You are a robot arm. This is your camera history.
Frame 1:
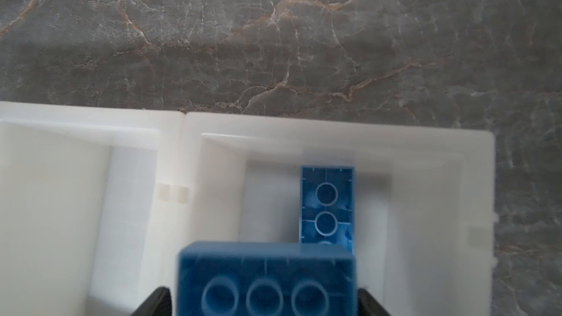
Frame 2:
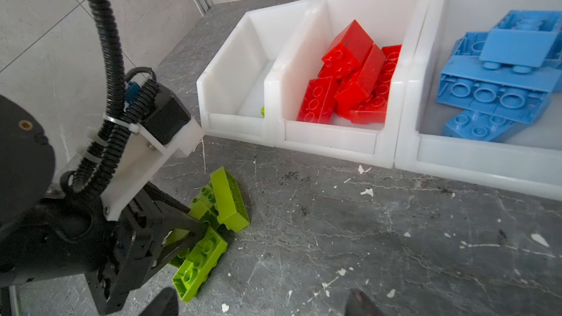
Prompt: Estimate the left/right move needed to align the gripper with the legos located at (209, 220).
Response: 5.6 cm to the left

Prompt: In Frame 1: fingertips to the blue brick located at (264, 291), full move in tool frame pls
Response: 0.1 cm to the right, then 2.2 cm up, then 1.3 cm back

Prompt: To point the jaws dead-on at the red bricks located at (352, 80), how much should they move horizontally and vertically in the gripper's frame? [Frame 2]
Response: 9.4 cm to the right, then 4.2 cm up

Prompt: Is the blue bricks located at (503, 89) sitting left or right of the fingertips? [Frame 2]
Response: right

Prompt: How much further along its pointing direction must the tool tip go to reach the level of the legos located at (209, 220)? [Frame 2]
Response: 15.2 cm

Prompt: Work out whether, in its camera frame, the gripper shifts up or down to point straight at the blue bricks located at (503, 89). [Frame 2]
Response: up

